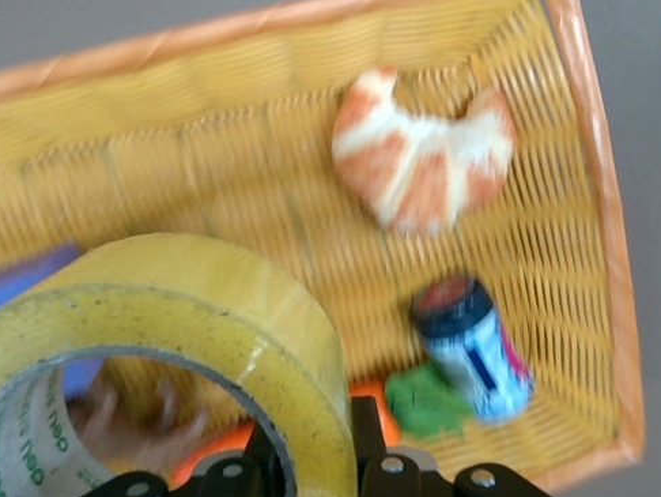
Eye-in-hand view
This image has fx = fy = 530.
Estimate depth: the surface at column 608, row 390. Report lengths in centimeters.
~30.7 cm
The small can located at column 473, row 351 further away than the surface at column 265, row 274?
Yes
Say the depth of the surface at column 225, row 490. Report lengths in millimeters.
~112 mm
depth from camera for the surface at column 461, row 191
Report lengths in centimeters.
~26.6 cm
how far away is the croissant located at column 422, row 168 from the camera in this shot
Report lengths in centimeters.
~26.2 cm
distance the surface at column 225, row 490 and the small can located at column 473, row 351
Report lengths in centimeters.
~20.7 cm
